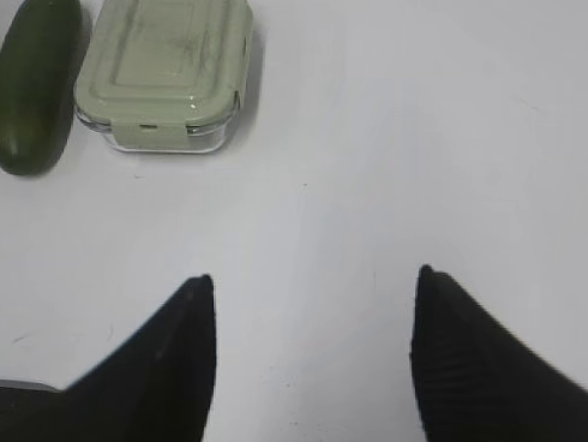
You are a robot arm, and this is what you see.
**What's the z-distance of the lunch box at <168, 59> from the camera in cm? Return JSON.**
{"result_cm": 38.2}

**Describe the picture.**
A dark green cucumber and a closed container with a pale green lid sit on a white surface, with two black gripper fingers at the bottom of the view.

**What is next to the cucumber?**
A container with a pale green lid is next to the cucumber.

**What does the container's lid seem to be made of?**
The lid seems to be made of plastic.

